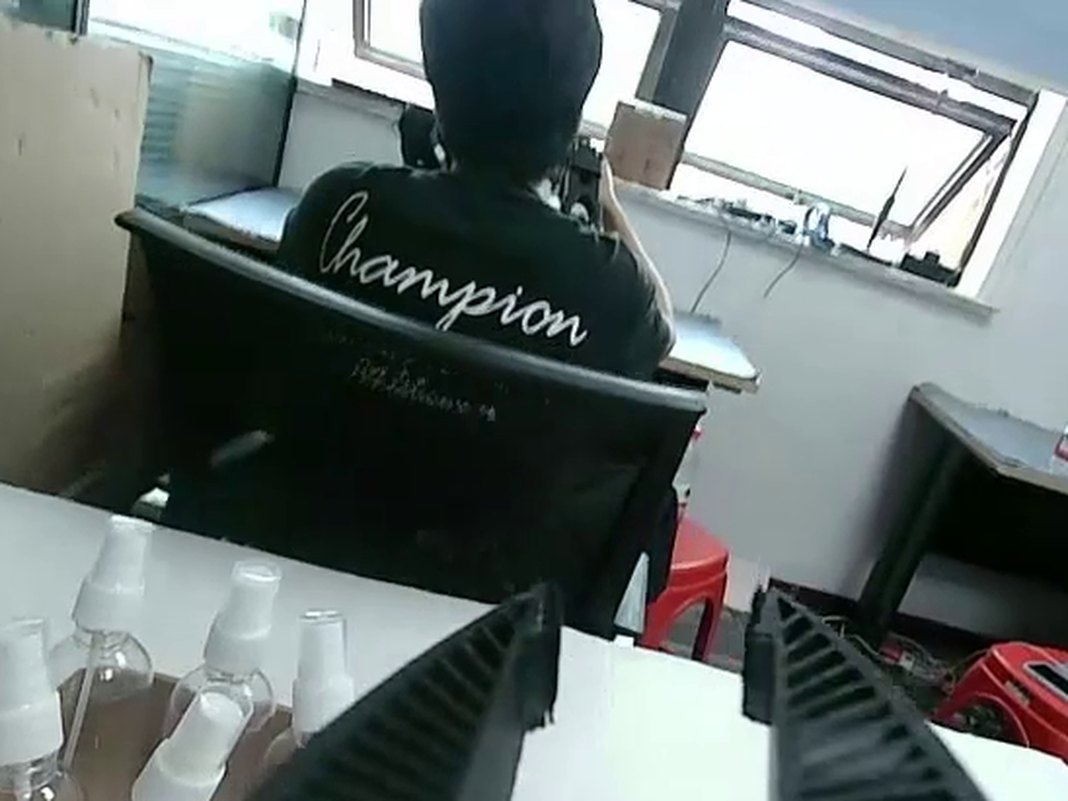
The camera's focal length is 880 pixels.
- If the small cap near column 242, row 624 were pushed sideways toward the image's middle, would it go right or left?
- Right
- Which way should the gripper drift, left or right, to steer clear of the small cap near column 242, row 624?
- Right
- Would the cardboard box near column 61, row 96 appear on the right or left if this photo were shown unmirrored?
- Left
- Which way, right or left, should the robot turn its wrist to bring the bottle near column 228, row 671 to the middle of the picture?
- Left
